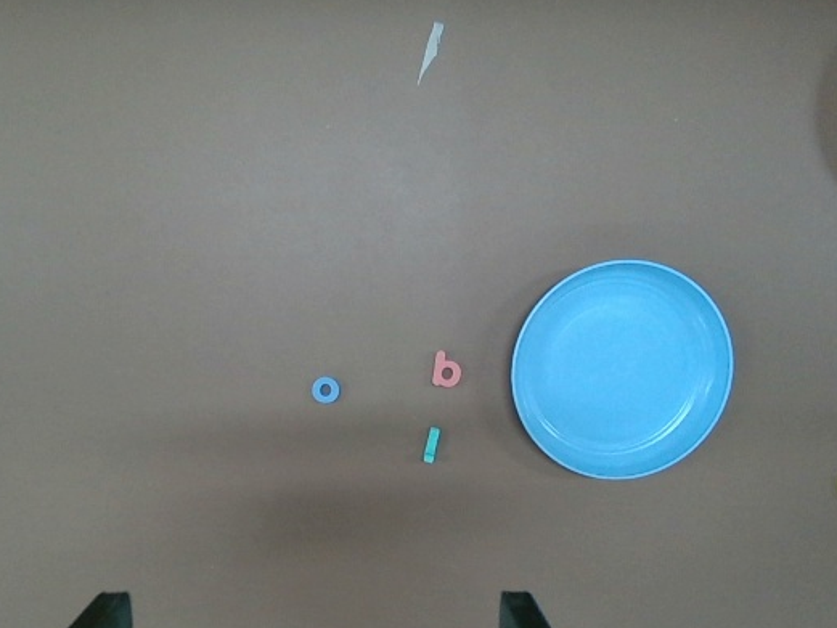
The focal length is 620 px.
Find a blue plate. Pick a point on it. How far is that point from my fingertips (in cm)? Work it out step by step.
Where the fingertips would meet: at (317, 605), depth: about 16.4 cm
Blue plate: at (620, 375), depth: about 57.1 cm
Ahead = object depth - fingertip depth = 57.1 - 16.4 = 40.7 cm
Right of the fingertips: about 25.3 cm
Down from the fingertips: about -5.8 cm
Distance = sqrt(ahead^2 + right^2 + down^2) = sqrt(40.7^2 + 25.3^2 + (-5.8)^2) = 48.3 cm
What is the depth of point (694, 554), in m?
0.60
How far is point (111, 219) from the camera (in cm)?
56.7
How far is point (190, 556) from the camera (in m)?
0.61
